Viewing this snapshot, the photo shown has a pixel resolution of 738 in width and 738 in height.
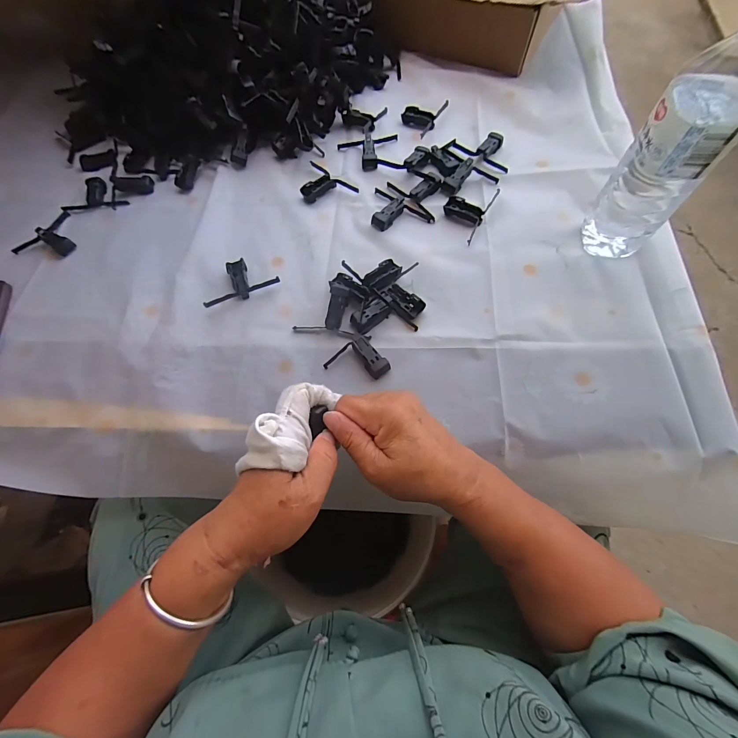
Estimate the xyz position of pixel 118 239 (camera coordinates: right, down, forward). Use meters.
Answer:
(-0.310, -0.160, 0.437)

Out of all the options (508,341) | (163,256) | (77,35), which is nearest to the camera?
(508,341)

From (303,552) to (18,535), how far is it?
569mm

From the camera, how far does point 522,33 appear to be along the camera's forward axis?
0.49 m

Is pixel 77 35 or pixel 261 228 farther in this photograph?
pixel 77 35

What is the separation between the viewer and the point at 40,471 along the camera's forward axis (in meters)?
0.34

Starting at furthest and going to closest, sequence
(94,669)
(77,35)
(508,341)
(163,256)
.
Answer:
(77,35)
(163,256)
(508,341)
(94,669)

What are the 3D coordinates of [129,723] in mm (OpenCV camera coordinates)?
(-139, 206, 205)

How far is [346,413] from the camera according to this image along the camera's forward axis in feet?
0.86

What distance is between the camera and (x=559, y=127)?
47.4 centimetres

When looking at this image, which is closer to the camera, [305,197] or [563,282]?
[563,282]

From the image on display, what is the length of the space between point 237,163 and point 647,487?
23.23 inches

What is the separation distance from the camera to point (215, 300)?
388 mm

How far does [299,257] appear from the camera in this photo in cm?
41.5

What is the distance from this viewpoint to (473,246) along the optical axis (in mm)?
407

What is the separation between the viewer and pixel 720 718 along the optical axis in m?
0.19

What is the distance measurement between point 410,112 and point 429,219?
188 millimetres

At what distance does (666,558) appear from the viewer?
2.423ft

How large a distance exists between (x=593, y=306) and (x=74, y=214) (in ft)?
2.10

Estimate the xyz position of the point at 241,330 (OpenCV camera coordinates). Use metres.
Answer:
(-0.137, -0.042, 0.381)

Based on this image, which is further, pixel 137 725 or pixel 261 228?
pixel 261 228

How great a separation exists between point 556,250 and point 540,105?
251 millimetres

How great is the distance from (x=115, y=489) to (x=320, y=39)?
1.957 feet
